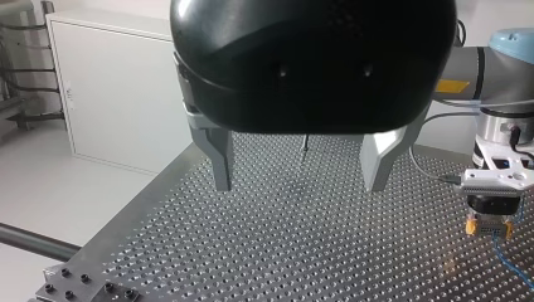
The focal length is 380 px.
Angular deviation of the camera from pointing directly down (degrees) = 61 deg
